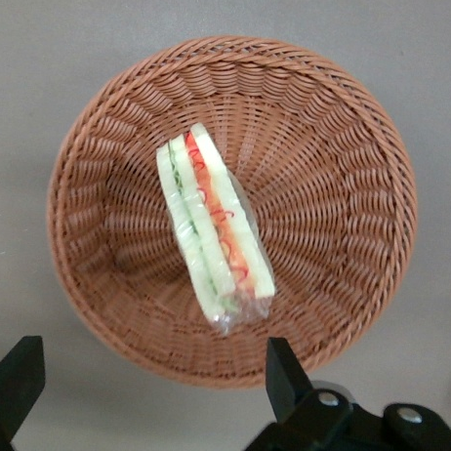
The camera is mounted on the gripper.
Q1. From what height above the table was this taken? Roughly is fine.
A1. 346mm.

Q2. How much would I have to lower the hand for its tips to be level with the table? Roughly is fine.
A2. 204mm.

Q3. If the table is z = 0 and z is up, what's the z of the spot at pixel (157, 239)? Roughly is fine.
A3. 17mm.

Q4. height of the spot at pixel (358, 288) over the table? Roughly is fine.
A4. 42mm.

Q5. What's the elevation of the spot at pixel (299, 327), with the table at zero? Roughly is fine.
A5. 30mm.

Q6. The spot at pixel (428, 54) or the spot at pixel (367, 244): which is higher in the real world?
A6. The spot at pixel (367, 244).

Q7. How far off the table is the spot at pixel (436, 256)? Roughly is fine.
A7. 0mm.

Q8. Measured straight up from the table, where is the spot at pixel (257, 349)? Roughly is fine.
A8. 34mm.

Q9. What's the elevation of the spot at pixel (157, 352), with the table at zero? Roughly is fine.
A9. 46mm.

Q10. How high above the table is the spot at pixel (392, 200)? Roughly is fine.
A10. 54mm.

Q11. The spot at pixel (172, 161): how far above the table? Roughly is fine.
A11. 49mm.

